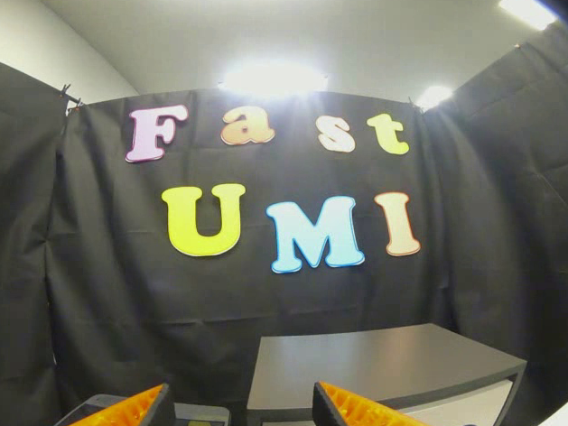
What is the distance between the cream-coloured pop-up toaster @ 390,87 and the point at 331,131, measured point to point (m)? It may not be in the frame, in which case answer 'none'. none
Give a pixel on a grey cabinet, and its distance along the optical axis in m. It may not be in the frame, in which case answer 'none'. 377,363, 0.343 m
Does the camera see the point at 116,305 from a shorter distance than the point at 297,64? Yep.
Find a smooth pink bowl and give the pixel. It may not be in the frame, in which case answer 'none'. none
